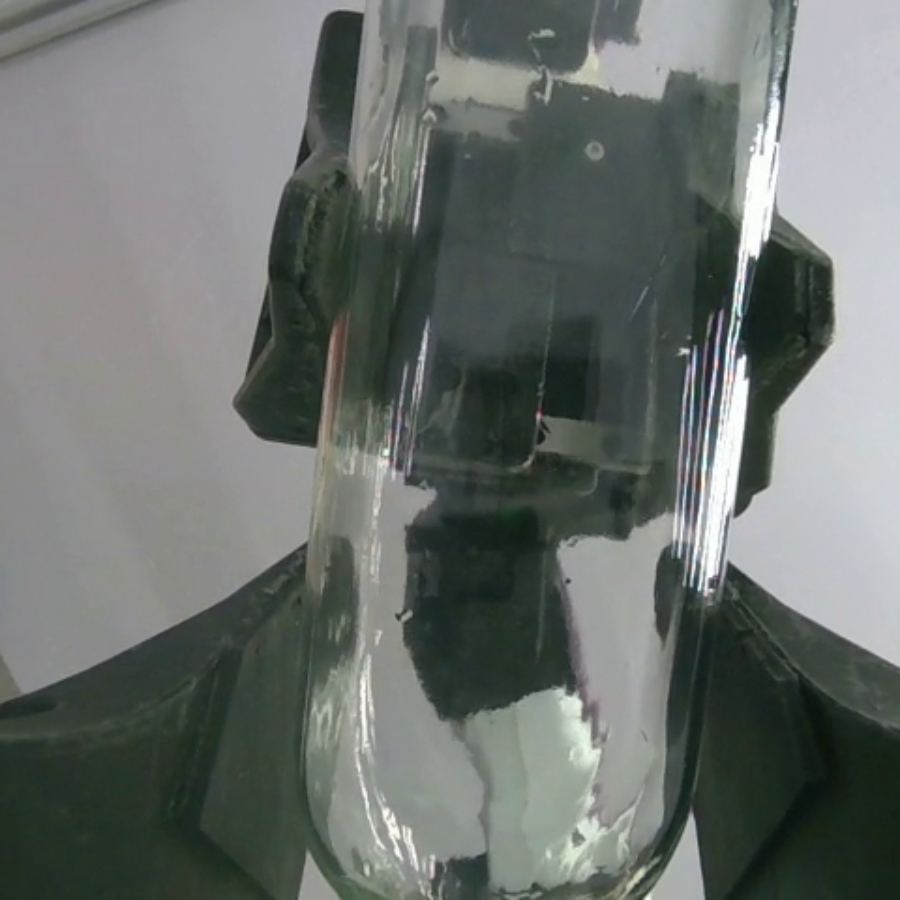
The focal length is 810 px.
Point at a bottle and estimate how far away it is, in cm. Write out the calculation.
Pixel: (565, 149)
Endpoints: (321, 423), (737, 467)
Span in pixels = √((737 - 321)² + (467 - 423)²) = 418 px
Actual span ≈ 5.9 cm
Depth = focal length · actual span / span in pixels = 810 · 5.9 / 418 = 11.4 cm
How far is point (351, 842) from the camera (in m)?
0.11
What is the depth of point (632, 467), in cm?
10.8
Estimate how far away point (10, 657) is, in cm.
70.2
